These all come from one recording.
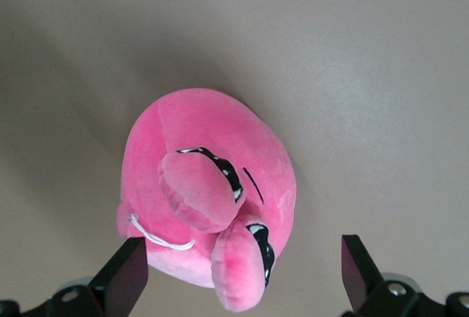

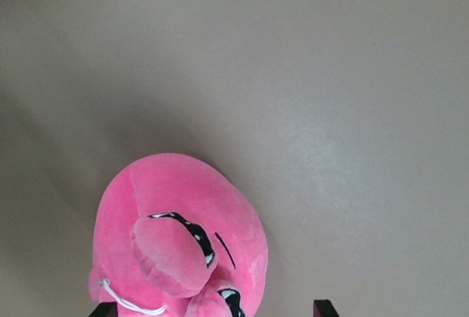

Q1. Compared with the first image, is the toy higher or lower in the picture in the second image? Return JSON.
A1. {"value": "lower"}

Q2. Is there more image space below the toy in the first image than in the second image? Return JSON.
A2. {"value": "yes"}

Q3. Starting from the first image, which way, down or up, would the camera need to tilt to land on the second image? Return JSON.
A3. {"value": "up"}

